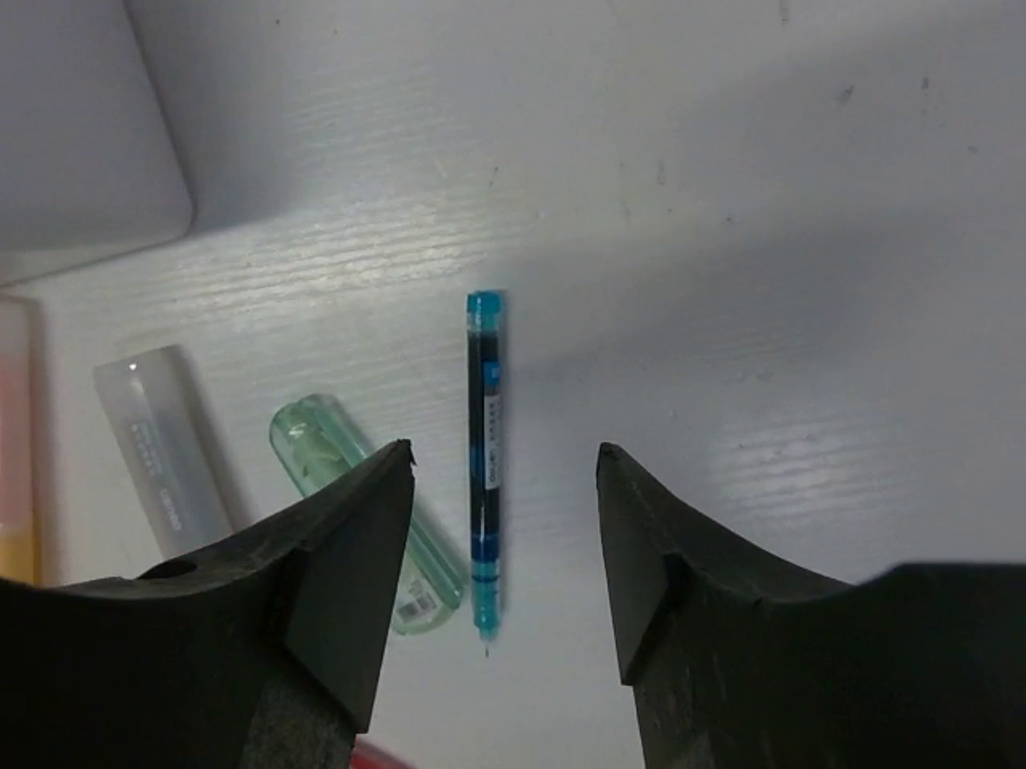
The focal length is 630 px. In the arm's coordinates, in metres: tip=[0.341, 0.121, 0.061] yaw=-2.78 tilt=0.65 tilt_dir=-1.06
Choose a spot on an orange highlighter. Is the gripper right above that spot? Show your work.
Orange highlighter: at (16, 420)
Spot straight below the gripper: (526, 408)
Error right in the picture ≈ -0.162 m
Error up in the picture ≈ -0.006 m
Picture right, in the arm's axes = (cos(yaw), sin(yaw)) = (cos(-2.78), sin(-2.78)) = (-0.935, -0.354)
Picture up, in the arm's axes = (-sin(yaw), cos(yaw)) = (0.354, -0.935)
Move = error right × picture right + error up × picture up = -0.162 × (-0.935, -0.354) + (-0.006) × (0.354, -0.935) = (0.149, 0.063) m
Goal = tip + move = (0.341, 0.121) + (0.149, 0.063) = (0.490, 0.184) m
Length of the move = √(0.149² + 0.063²) = 0.162 m
Lined up (within 0.02 m)? 0.162 ≥ 0.02, so no
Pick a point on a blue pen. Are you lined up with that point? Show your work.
Blue pen: at (486, 303)
Spot straight below the gripper: (526, 408)
Error right in the picture ≈ -0.011 m
Error up in the picture ≈ 0.032 m
Picture right, in the arm's axes = (cos(yaw), sin(yaw)) = (cos(-2.78), sin(-2.78)) = (-0.935, -0.354)
Picture up, in the arm's axes = (-sin(yaw), cos(yaw)) = (0.354, -0.935)
Move = error right × picture right + error up × picture up = -0.011 × (-0.935, -0.354) + 0.032 × (0.354, -0.935) = (0.022, -0.026) m
Goal = tip + move = (0.341, 0.121) + (0.022, -0.026) = (0.363, 0.095) m
Length of the move = √(0.022² + (-0.026)²) = 0.034 m
Lined up (within 0.02 m)? 0.034 ≥ 0.02, so no
